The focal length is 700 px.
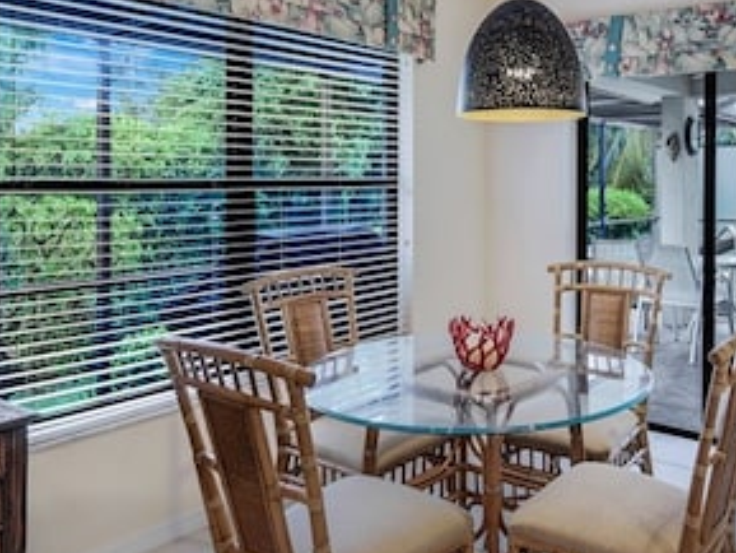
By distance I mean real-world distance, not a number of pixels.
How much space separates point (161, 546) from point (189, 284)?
991 mm

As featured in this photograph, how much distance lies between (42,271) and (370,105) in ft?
5.75

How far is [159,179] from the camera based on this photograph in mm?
2921

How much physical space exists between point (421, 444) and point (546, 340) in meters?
0.65

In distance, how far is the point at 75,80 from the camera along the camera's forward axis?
269 centimetres

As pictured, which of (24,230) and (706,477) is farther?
(24,230)

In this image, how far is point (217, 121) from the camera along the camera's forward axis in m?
3.09

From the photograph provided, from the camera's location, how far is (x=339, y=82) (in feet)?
11.7

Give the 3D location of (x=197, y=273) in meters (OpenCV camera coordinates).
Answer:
(-0.67, -0.03, 3.12)

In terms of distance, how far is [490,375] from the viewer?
237 centimetres

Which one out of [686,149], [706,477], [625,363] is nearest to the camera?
[706,477]

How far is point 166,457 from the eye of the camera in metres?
3.05

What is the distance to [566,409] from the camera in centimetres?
204

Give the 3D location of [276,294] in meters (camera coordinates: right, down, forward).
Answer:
(-0.38, 0.06, 3.32)

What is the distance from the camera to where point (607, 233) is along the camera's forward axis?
13.5 ft

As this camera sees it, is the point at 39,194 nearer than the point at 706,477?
No

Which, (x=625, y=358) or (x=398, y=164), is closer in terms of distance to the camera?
(x=625, y=358)

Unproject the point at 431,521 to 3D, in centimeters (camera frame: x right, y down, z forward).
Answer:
(19, 65, 202)

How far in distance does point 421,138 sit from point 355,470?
6.40 ft

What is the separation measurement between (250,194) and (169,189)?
39 cm

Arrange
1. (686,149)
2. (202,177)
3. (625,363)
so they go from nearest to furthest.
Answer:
(625,363) → (202,177) → (686,149)

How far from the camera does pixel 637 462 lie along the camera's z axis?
2692mm

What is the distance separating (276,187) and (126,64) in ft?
2.70
